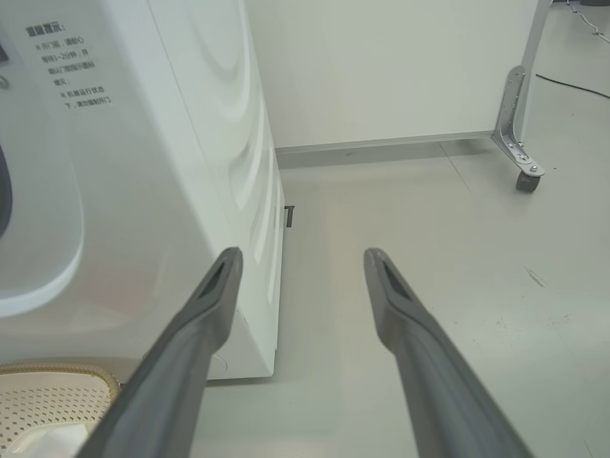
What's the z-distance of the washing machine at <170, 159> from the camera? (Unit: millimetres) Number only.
201
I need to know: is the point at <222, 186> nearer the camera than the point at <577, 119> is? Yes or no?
yes
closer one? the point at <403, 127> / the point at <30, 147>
point at <30, 147>
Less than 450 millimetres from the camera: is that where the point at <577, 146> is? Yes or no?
no
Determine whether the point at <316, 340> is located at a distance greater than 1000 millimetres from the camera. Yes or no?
no
